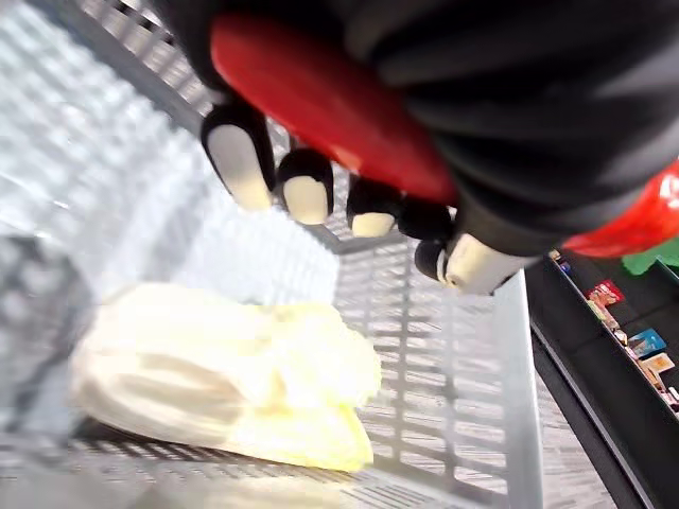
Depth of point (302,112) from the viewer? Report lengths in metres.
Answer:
about 0.075m
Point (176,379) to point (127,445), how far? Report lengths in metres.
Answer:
about 0.054m
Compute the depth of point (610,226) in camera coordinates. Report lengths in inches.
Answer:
about 3.3in
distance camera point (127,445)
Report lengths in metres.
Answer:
about 0.175m
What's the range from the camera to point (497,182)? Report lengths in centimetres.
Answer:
about 6.0cm
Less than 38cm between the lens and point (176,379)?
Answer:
yes
